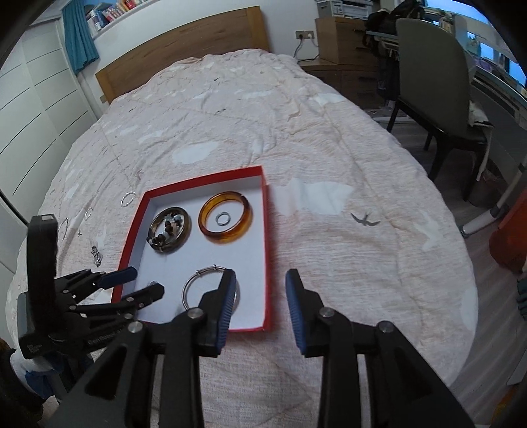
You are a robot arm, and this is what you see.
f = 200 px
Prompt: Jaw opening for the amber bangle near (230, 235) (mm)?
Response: A gripper closing on the amber bangle near (230, 235) needs an opening of about 74 millimeters.

